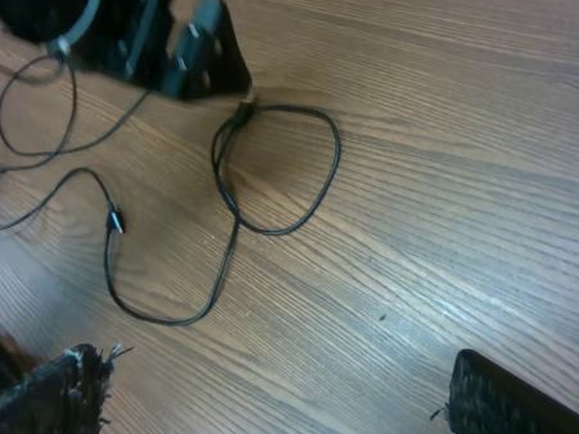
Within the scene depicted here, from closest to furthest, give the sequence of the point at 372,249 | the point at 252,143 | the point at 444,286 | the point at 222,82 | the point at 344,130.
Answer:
the point at 222,82 → the point at 444,286 → the point at 372,249 → the point at 344,130 → the point at 252,143

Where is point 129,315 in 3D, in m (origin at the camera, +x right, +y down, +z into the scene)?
(-0.193, 0.118, 0.496)

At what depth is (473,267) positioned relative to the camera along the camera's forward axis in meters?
0.368

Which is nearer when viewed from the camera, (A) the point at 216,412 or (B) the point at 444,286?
(B) the point at 444,286

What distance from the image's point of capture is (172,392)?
44.9 cm

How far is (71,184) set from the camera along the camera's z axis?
1.937 ft

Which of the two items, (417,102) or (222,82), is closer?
(222,82)

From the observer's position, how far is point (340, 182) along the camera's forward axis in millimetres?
436

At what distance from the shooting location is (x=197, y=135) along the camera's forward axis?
0.525 metres

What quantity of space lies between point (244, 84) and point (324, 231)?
0.179 meters

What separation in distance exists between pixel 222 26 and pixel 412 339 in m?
0.297

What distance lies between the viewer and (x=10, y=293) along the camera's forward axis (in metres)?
0.583

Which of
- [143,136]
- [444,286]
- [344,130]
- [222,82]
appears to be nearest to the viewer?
[222,82]

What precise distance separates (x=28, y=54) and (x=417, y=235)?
0.724m

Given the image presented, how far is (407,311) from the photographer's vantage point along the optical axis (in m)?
0.380

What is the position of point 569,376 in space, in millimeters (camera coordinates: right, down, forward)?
(217, 124, 324)

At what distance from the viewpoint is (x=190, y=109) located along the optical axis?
53.9 cm

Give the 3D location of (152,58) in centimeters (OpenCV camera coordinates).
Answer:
(-8.3, -9.6, 25.0)

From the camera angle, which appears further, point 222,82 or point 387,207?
point 387,207

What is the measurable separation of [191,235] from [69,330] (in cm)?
20.9

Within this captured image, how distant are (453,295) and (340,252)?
0.111 m

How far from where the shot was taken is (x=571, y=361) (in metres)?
0.326

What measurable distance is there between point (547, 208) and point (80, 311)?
53.3cm
